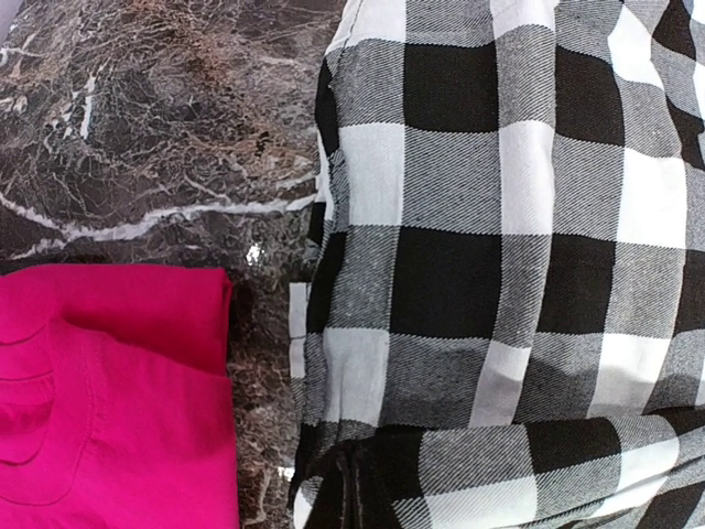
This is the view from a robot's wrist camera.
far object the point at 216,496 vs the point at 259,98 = point at 259,98
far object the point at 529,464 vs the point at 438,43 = point at 438,43
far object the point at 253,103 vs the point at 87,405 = point at 253,103
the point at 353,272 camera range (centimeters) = 13.8
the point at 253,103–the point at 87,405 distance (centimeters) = 14.1
